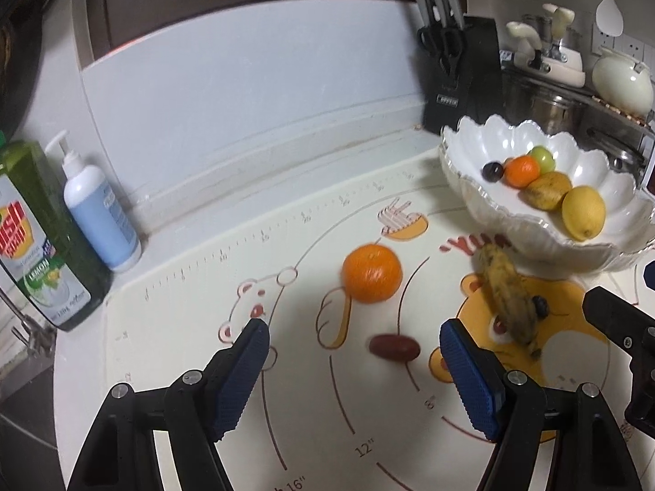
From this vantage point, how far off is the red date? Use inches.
approx. 6.7 inches
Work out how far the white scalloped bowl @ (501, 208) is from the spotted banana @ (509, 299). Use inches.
approx. 2.7 inches
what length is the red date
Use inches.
approx. 1.4 inches
